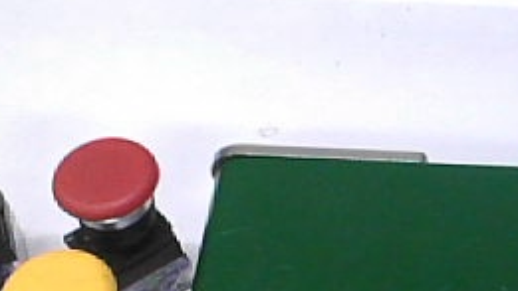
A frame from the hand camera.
Tell me if the red button at 108,175 would slide into a 2 centimeters opening without touching the sides. Reply YES or NO.
NO
